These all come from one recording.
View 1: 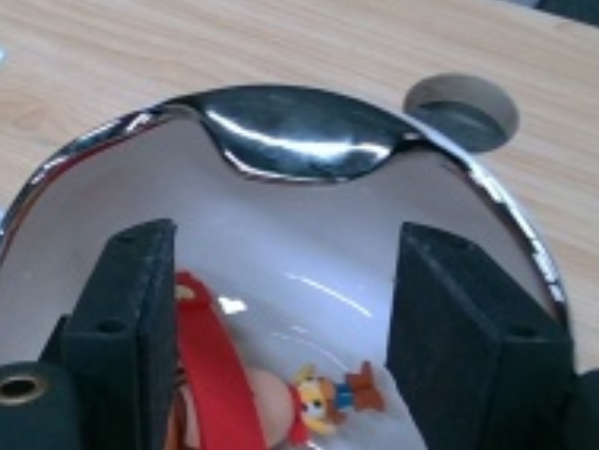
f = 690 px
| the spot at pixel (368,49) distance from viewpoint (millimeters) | 337 |
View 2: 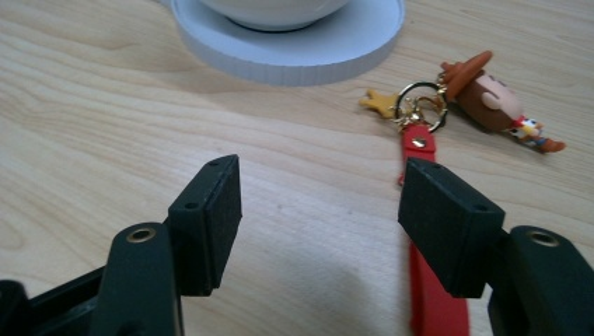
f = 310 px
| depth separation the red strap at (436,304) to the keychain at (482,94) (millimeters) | 57 |
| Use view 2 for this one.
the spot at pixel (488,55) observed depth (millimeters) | 162 |
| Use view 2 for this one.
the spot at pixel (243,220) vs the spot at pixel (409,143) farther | spot at pixel (409,143) |
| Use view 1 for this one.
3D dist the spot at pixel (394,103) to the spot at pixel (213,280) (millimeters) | 147 |
